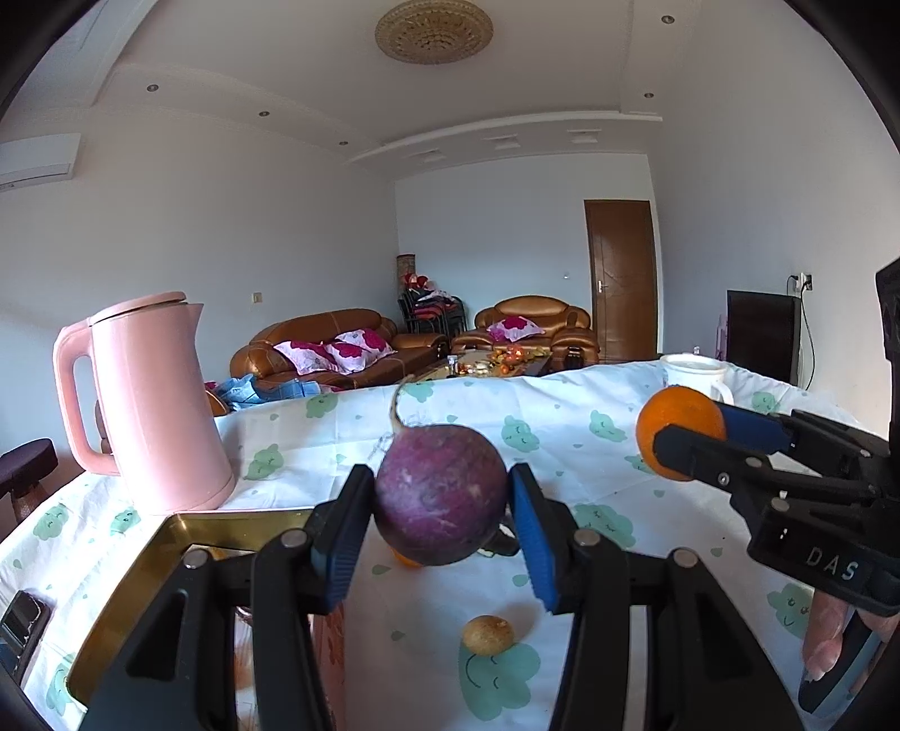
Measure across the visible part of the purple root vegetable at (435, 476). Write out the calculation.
Actual span ≈ 4.2 cm
Edge pixels: (375, 484), (505, 468)
Span in pixels = √((505 - 375)² + (484 - 468)²) = 131 px
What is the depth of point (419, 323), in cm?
419.0
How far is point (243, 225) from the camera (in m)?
2.377
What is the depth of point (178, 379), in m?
0.266
